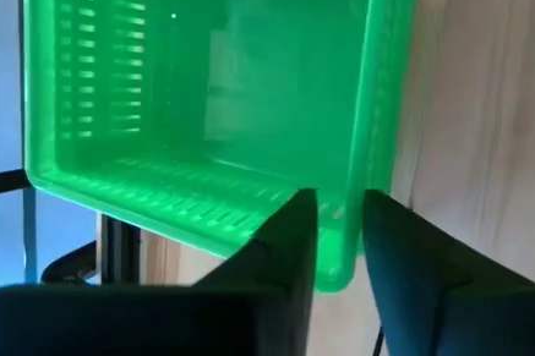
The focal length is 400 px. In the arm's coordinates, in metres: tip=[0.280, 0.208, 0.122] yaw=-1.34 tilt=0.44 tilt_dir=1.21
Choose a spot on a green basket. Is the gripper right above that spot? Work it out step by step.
Green basket: pixel (218, 23)
Spot straight below the gripper: (410, 149)
Error right in the picture ≈ -0.094 m
Error up in the picture ≈ 0.068 m
Picture right, in the arm's axes = (cos(yaw), sin(yaw)) = (cos(-1.34), sin(-1.34)) = (0.229, -0.973)
Picture up, in the arm's axes = (-sin(yaw), cos(yaw)) = (0.973, 0.229)
Move = error right × picture right + error up × picture up = -0.094 × (0.229, -0.973) + 0.068 × (0.973, 0.229) = (0.045, 0.107) m
New position = tip + move = (0.280, 0.208) + (0.045, 0.107) = (0.325, 0.315) m
Length of the move = √(0.045² + 0.107²) = 0.116 m
Lined up (within 0.02 m)? 0.116 ≥ 0.02, so no
